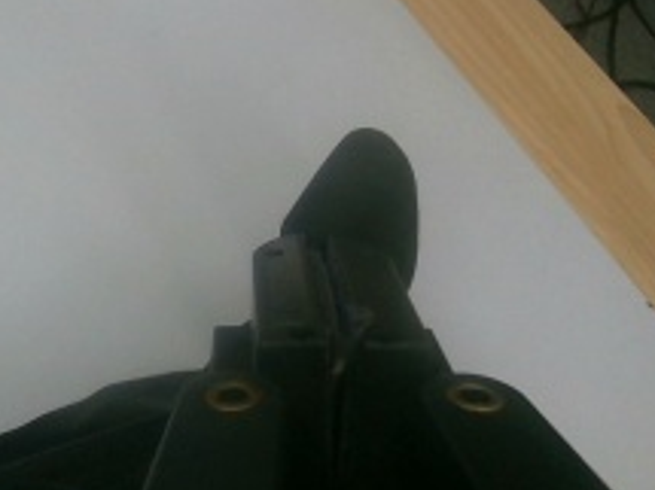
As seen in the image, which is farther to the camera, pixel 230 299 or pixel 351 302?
pixel 230 299

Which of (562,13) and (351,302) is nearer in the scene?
(351,302)

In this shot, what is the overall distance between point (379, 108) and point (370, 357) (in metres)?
0.193

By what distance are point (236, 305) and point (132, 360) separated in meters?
0.035

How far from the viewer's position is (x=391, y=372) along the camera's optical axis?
0.082 metres

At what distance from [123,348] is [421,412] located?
0.133 m

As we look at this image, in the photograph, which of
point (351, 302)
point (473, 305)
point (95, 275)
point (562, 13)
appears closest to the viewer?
point (351, 302)

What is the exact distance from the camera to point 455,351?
0.721 feet

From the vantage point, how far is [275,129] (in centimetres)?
24.3

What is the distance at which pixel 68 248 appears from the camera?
0.647 ft

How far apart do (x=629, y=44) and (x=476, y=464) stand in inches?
59.43

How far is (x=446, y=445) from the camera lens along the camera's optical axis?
0.222 feet

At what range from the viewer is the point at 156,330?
192mm

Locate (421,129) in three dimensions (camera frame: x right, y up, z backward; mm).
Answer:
(35, 45, -263)

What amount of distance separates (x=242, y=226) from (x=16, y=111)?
87mm

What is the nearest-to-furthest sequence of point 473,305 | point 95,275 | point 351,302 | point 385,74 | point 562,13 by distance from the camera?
point 351,302, point 95,275, point 473,305, point 385,74, point 562,13

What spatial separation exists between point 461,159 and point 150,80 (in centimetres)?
12.1

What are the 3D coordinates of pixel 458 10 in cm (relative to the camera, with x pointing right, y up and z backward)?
(6.3, 11.5, -33.7)

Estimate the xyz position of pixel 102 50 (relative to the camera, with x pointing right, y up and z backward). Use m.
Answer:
(-0.084, 0.072, -0.239)

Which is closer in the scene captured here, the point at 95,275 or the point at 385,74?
the point at 95,275

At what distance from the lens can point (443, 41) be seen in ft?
1.057

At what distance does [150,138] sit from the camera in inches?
8.90

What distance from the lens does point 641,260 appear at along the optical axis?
293 millimetres
